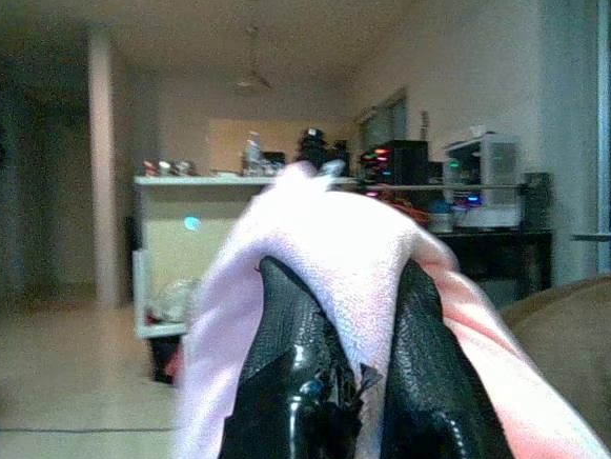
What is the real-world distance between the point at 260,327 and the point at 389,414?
0.024 metres

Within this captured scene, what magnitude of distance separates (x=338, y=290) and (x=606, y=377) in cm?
59.8

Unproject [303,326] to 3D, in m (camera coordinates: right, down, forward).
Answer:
(0.000, 0.015, 0.065)

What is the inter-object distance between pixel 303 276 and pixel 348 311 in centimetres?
1.1

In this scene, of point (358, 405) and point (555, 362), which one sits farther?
point (555, 362)

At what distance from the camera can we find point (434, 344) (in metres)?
0.063

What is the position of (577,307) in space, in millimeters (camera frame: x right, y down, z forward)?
(371, 107, 577)

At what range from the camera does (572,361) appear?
532 millimetres

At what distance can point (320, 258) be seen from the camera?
7.4cm

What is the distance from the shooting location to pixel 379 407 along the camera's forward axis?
0.197 feet

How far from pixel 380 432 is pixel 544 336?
59.8cm

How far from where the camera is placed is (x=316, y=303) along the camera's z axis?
0.068 metres

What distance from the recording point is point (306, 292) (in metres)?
0.070

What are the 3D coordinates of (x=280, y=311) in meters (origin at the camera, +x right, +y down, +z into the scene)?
(-0.004, 0.013, 0.068)

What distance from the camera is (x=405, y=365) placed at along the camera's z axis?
6.1 centimetres

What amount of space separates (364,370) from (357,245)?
0.025 m

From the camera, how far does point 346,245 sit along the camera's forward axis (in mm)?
78

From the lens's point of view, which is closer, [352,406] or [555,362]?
[352,406]

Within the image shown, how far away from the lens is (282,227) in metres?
0.085
